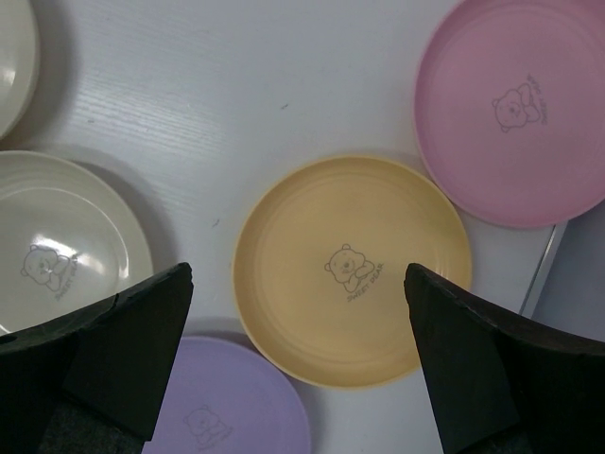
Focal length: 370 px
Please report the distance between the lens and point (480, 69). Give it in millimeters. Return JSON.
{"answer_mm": 310}
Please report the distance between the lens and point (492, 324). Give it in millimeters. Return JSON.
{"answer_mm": 84}
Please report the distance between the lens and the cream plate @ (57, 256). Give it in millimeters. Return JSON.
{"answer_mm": 315}
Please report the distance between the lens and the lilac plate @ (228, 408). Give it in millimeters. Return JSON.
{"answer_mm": 339}
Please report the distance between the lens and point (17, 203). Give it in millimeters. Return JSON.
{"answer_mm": 308}
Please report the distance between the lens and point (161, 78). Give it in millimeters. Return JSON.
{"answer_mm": 303}
